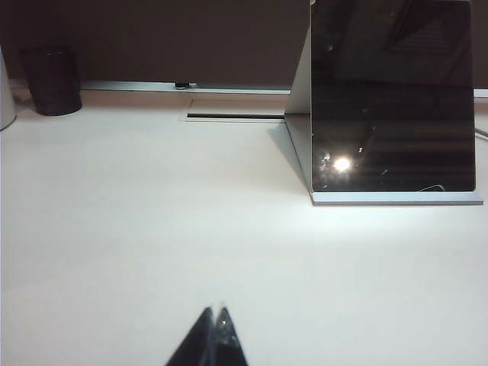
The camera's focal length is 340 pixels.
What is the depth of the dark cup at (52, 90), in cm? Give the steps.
Physical span ≈ 10.0 cm
Edge pixels: (45, 47), (57, 115)
Span in the image = √((57 - 45)² + (115 - 47)²) = 69 px
Distance from the camera = focal length · physical span / span in the image = 340 · 10.0 / 69 = 49.3 cm
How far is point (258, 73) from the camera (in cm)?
67.3
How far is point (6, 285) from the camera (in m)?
0.261
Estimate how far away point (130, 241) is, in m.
0.308
